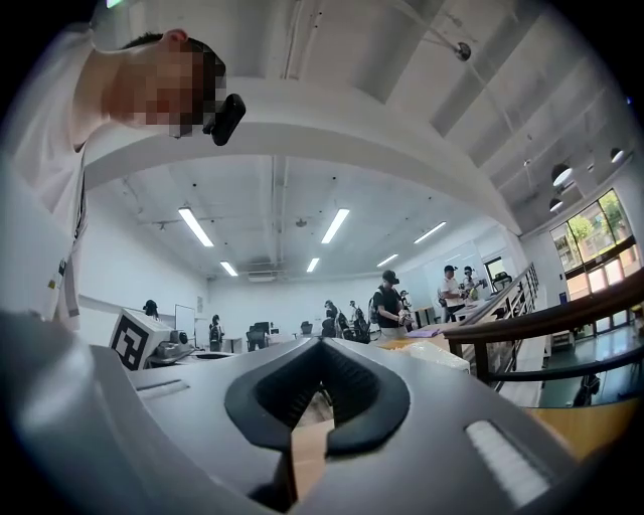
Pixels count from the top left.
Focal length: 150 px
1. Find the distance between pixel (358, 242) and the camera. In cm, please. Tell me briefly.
Measured from the camera, pixel (358, 242) is 551.6 cm away.
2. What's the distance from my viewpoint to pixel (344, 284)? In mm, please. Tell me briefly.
Seen from the camera, pixel (344, 284) lies at a depth of 6245 mm.
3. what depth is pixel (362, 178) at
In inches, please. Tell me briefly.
From where the picture was taken, pixel (362, 178) is about 109.1 in away.
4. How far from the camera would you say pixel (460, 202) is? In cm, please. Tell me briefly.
The distance between the lens and pixel (460, 202) is 338.4 cm.
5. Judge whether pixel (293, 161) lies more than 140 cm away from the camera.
yep
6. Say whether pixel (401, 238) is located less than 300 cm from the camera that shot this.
nope
